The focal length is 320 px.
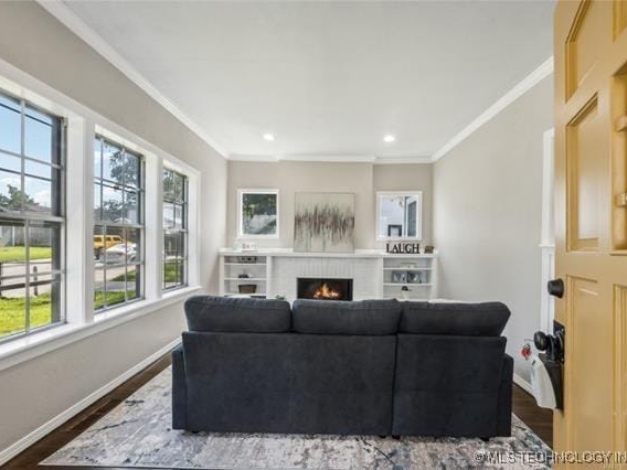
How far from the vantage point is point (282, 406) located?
7.06ft

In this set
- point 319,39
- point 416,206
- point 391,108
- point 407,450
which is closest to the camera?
point 407,450

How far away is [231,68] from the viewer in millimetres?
3009

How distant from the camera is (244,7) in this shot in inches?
88.3

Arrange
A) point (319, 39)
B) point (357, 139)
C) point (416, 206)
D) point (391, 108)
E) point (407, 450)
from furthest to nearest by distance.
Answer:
point (416, 206) > point (357, 139) > point (391, 108) > point (319, 39) > point (407, 450)

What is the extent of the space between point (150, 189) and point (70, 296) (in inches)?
57.6

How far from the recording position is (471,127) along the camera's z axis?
4.24 metres

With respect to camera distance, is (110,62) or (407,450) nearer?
(407,450)

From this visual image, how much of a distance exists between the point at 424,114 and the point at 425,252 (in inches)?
105

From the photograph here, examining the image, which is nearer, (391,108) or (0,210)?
(0,210)

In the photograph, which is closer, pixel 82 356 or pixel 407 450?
pixel 407 450

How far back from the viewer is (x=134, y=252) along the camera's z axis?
11.7 feet

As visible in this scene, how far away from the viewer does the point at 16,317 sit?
224cm

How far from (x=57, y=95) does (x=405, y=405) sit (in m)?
3.17

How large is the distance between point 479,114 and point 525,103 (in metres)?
0.85

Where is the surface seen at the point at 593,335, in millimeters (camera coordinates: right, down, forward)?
(680, 245, 770)

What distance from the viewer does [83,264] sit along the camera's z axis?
8.59ft

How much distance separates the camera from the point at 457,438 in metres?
2.17

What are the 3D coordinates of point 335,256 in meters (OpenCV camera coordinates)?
(0.39, 0.38, 5.75)

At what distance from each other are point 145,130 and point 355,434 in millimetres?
3350

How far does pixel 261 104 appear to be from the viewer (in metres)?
3.76

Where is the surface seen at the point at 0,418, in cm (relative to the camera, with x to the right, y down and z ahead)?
(-184, 109, 197)

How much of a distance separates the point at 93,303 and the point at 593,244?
320 centimetres
